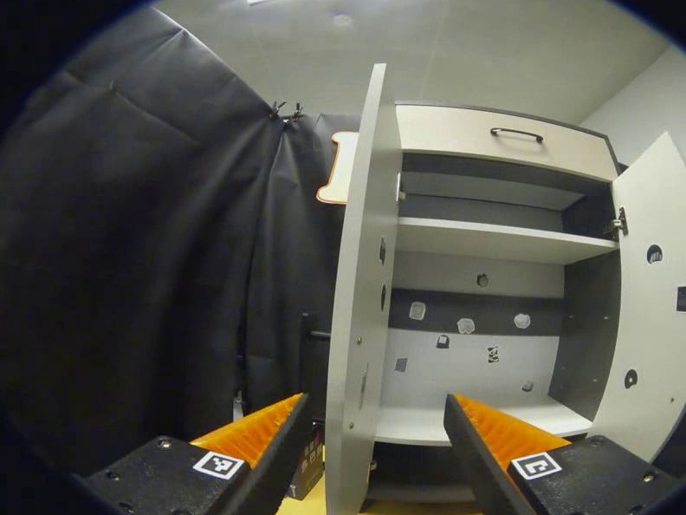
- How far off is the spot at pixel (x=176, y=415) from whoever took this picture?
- 517 mm
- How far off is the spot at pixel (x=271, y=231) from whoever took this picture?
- 864 mm
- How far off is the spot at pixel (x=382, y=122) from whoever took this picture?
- 257 mm
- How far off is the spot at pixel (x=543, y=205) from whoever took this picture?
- 592 mm
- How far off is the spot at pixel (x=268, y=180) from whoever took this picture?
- 883 mm
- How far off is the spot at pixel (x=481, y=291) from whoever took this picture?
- 624 mm
